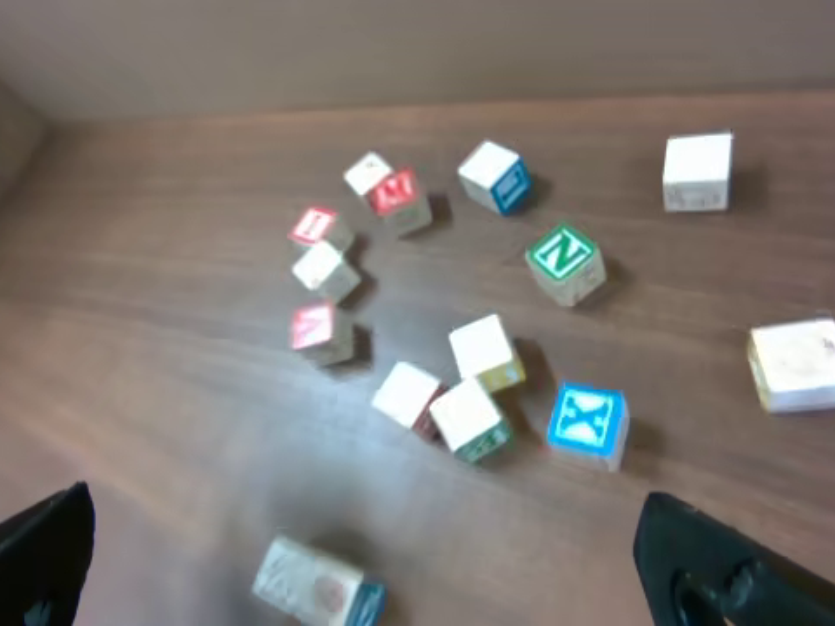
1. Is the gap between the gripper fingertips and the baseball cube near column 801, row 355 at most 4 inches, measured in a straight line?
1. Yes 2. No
2.
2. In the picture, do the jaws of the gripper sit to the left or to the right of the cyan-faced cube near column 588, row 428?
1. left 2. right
1.
